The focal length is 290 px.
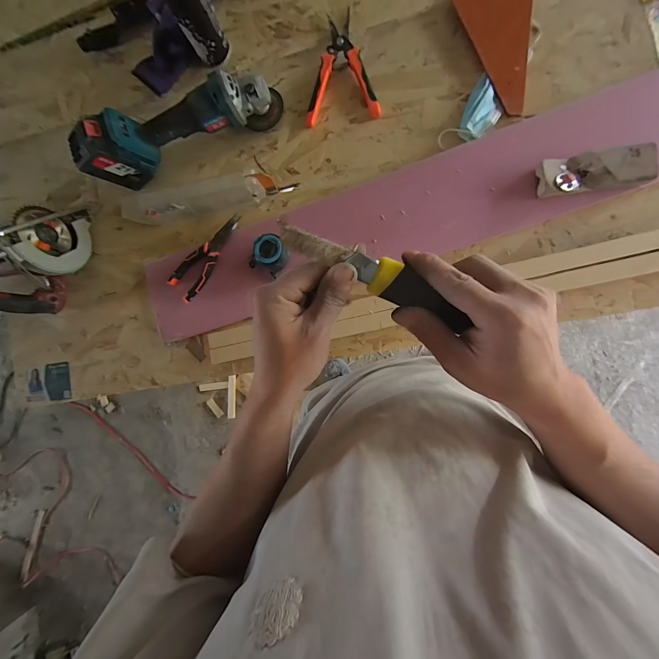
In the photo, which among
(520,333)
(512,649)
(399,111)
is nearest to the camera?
(512,649)

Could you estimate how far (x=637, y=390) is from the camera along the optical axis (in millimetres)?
1149

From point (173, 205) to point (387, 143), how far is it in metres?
0.408

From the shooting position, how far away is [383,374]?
338 mm

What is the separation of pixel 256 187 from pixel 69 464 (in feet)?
6.894

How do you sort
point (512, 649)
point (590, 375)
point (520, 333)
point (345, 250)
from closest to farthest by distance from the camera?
point (512, 649) < point (520, 333) < point (345, 250) < point (590, 375)

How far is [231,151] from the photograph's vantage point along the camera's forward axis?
597 mm

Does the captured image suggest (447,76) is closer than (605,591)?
No

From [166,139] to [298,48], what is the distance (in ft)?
1.021

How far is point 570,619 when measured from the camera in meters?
0.127

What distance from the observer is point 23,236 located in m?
0.516

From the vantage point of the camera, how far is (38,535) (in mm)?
1683

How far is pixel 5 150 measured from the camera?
0.657 meters

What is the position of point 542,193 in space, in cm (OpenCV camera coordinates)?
(33.9, -21.6, 46.5)

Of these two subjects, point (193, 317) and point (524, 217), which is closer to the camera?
point (524, 217)

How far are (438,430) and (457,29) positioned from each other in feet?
2.277

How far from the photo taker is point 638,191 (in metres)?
0.467

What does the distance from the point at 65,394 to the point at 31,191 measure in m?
0.462

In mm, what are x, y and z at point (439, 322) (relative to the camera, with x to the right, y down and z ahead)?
(82, -5, 218)

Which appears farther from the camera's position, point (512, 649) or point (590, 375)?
point (590, 375)

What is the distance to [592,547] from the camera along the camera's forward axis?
0.158 meters

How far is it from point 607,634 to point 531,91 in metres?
0.686

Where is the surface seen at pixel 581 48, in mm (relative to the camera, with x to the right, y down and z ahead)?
(426, -476, 495)
